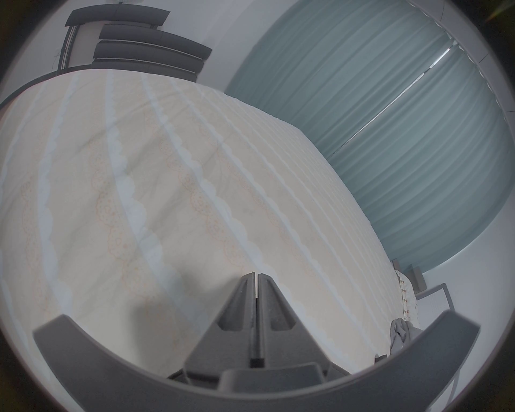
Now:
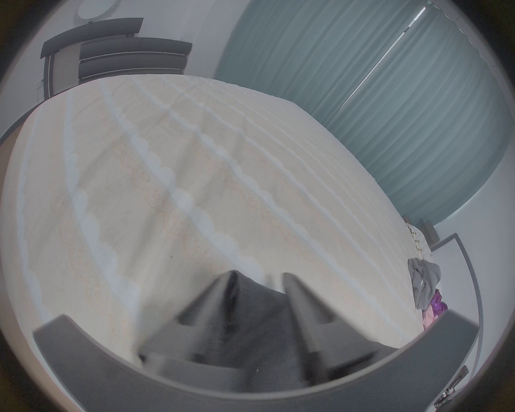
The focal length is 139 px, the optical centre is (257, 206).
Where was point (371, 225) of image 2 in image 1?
[360, 301]
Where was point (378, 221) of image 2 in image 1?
[370, 289]
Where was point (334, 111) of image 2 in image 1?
[340, 145]
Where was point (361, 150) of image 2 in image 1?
[361, 188]
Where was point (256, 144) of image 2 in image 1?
[215, 195]
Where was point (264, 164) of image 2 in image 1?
[212, 239]
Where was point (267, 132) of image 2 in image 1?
[246, 169]
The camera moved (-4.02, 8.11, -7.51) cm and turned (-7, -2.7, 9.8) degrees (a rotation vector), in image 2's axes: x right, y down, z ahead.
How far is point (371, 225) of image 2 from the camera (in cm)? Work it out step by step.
In image 1: (360, 301)
Lens distortion: too large to triangulate
Estimated depth ≈ 29.5 cm
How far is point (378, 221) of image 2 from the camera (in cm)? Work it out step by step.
In image 1: (370, 289)
Lens distortion: too large to triangulate
Estimated depth ≈ 34.6 cm
